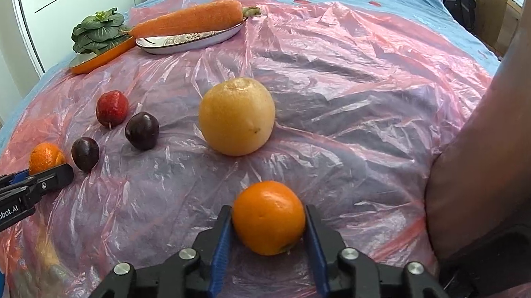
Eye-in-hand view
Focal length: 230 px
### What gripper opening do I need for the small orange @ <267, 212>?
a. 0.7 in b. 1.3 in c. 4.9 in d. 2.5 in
b.

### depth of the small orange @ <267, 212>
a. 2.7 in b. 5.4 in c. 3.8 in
c.

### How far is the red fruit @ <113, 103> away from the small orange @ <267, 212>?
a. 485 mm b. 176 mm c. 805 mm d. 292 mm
b.

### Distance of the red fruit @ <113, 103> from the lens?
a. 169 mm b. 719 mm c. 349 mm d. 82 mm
a.

